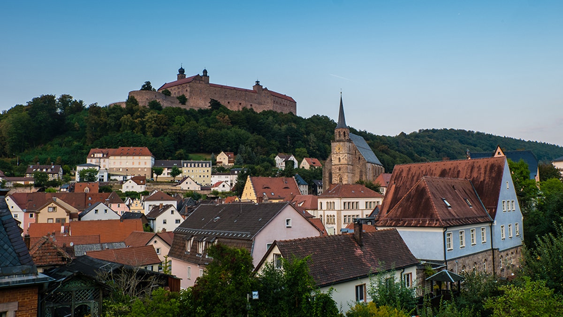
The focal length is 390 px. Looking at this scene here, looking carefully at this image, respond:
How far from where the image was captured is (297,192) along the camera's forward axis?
229 feet

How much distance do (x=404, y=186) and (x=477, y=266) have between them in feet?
23.7

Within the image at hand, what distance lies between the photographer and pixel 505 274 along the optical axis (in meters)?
25.2

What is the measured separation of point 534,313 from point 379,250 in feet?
30.9

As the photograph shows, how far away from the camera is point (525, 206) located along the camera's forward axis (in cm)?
3281

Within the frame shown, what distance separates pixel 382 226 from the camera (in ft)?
72.1

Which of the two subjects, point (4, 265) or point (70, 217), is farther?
point (70, 217)

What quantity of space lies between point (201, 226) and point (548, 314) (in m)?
19.6

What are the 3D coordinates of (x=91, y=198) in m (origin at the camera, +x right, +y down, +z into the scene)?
(-31.71, 6.65, 65.38)

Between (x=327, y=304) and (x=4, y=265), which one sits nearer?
(x=4, y=265)

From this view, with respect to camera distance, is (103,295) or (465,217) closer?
(103,295)

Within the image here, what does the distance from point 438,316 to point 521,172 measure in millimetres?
28999

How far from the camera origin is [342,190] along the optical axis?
50250 mm

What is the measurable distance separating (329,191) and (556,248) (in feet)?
130

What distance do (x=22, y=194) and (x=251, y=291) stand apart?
65412 millimetres

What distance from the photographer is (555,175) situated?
1935 inches

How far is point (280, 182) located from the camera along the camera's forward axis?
231ft

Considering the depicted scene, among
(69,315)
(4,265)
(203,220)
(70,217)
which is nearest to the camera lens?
(4,265)

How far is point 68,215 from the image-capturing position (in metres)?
53.2

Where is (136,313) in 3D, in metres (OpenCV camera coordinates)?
(-3.11, 3.31, 8.41)

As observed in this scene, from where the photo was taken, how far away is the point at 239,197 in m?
72.8

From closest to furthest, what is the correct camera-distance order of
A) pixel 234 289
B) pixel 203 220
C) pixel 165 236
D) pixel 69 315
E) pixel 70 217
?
pixel 234 289 < pixel 69 315 < pixel 203 220 < pixel 165 236 < pixel 70 217

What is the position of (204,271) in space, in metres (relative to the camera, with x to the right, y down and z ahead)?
(-2.02, 2.98, 10.34)
